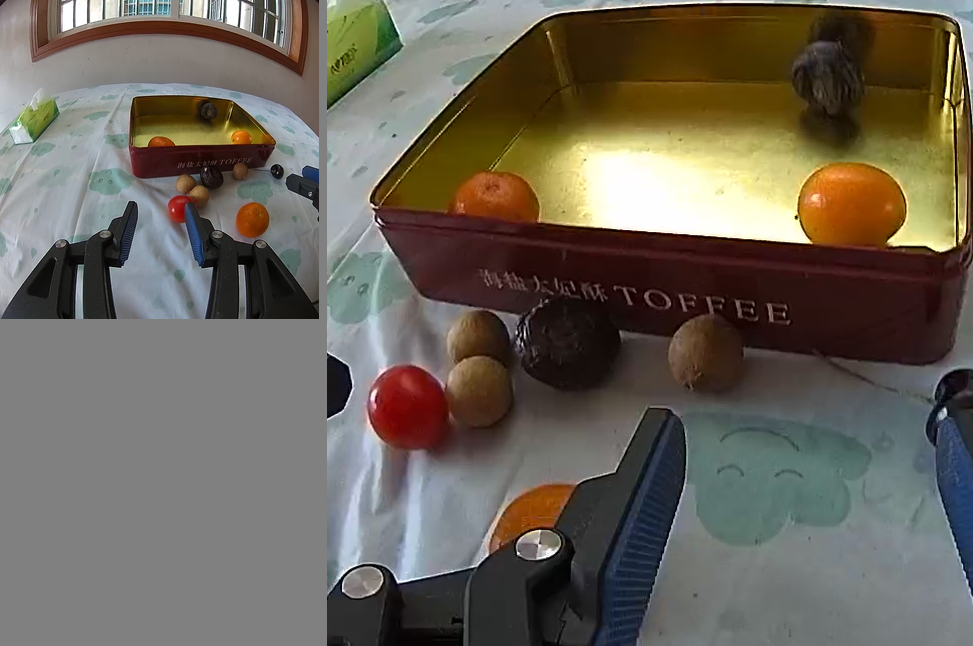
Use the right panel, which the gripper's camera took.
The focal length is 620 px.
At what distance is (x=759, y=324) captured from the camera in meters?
0.204

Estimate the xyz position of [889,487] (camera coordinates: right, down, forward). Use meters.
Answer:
(0.069, 0.050, 0.171)

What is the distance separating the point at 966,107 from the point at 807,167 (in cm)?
8.5

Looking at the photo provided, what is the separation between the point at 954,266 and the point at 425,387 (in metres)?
0.179

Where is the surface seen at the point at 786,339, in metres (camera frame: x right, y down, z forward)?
(0.046, 0.006, 0.206)

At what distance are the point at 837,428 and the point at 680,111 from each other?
0.669ft

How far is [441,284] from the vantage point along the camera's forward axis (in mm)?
259

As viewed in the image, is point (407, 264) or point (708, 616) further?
point (407, 264)

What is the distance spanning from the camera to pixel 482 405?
0.208 metres

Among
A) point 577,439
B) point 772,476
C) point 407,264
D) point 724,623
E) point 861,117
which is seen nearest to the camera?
point 724,623

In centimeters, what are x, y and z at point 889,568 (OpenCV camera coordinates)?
(6.3, 7.1, 15.6)

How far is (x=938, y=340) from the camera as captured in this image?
0.184 metres

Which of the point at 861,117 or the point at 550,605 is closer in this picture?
the point at 550,605

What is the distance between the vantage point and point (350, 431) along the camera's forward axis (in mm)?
234

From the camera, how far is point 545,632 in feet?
0.229

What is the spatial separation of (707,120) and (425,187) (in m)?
0.148

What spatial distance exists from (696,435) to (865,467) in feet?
0.178

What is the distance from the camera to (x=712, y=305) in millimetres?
204

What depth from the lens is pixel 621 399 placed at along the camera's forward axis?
215 millimetres

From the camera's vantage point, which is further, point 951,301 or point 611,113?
point 611,113

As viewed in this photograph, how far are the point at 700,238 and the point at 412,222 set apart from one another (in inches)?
4.83

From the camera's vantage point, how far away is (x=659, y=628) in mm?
162

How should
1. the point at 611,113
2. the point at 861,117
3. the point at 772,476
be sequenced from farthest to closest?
1. the point at 611,113
2. the point at 861,117
3. the point at 772,476
